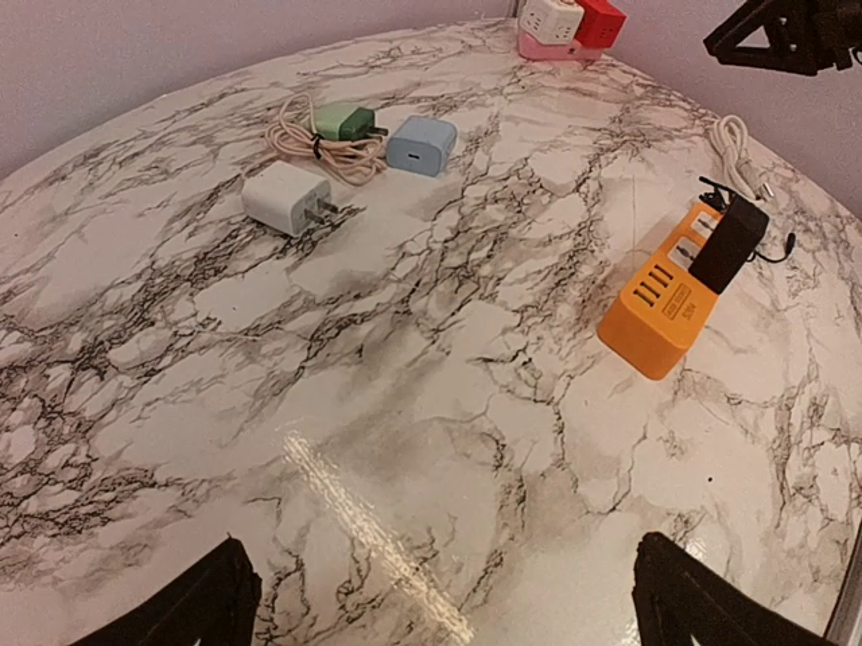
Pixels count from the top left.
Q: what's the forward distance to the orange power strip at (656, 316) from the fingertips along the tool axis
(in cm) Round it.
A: 14 centimetres
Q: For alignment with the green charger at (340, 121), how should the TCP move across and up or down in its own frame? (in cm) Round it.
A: Left: 8 centimetres, then up: 10 centimetres
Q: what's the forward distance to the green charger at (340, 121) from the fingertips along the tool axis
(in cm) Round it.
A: 29 centimetres
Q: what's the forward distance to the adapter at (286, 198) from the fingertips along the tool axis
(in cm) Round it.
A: 20 centimetres
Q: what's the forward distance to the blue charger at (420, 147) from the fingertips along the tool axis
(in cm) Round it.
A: 27 centimetres
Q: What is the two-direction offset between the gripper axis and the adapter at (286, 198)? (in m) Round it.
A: Left: 0.09 metres, then up: 0.05 metres
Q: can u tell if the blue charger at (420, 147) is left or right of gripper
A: Left
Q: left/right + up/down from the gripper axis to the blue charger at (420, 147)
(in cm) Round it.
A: Left: 1 centimetre, then up: 8 centimetres
